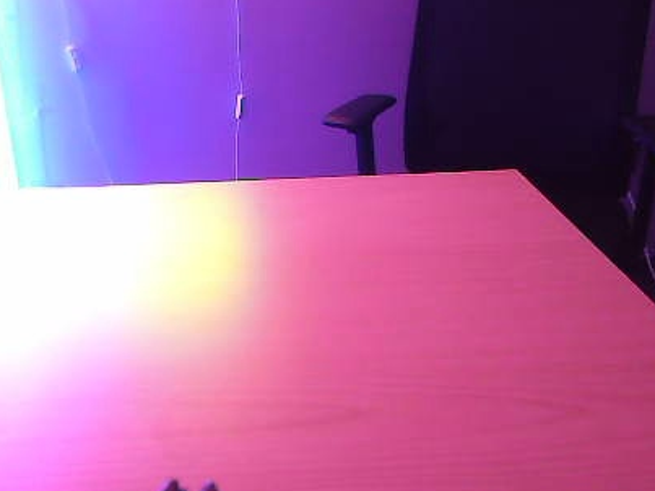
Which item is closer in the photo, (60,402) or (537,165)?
(60,402)

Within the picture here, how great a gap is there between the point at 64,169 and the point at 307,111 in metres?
0.68

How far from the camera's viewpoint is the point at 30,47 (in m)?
1.79

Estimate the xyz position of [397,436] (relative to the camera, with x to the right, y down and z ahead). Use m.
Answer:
(0.036, 0.099, 0.392)

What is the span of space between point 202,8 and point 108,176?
1.695 feet

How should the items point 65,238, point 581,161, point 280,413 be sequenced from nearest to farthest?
point 280,413
point 65,238
point 581,161

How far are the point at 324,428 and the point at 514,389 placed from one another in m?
0.11

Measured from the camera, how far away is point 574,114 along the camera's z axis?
5.427 ft

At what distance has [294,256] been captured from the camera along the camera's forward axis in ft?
1.94

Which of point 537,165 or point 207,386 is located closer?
point 207,386

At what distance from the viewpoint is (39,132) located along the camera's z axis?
6.175ft

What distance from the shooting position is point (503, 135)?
5.599 ft

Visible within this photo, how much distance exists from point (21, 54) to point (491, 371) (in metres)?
1.69

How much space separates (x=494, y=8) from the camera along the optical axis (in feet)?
5.25

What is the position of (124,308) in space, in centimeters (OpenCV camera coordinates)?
(-14.2, 4.4, 50.9)

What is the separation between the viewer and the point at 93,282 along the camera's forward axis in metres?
0.55

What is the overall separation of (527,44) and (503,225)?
1.08m

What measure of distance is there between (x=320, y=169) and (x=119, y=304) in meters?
1.57

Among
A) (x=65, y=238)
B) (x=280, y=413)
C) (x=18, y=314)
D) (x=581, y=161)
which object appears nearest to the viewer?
(x=280, y=413)

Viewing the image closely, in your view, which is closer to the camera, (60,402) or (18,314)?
(60,402)

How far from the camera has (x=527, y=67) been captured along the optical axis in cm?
163.2

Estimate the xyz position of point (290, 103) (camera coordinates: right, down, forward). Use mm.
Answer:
(-100, -380, 1961)

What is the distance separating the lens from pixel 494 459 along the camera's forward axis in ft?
1.25
